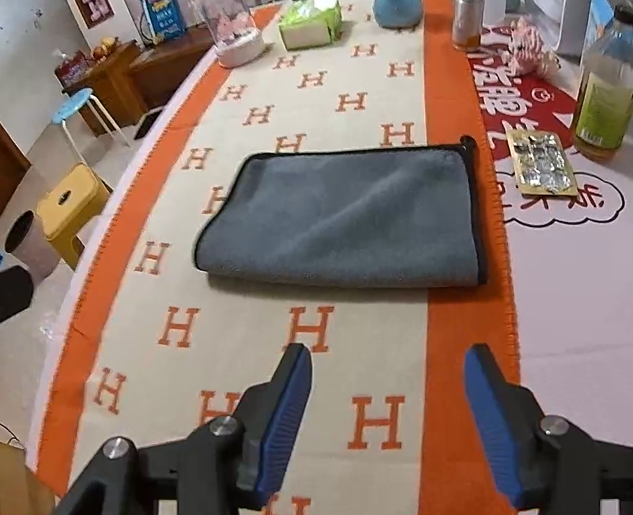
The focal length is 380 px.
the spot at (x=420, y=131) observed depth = 45.9 cm
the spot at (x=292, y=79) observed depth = 60.8 cm
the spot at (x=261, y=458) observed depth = 7.0 cm
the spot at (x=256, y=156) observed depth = 47.7 cm
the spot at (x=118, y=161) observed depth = 208.2 cm
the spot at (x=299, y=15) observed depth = 64.2 cm
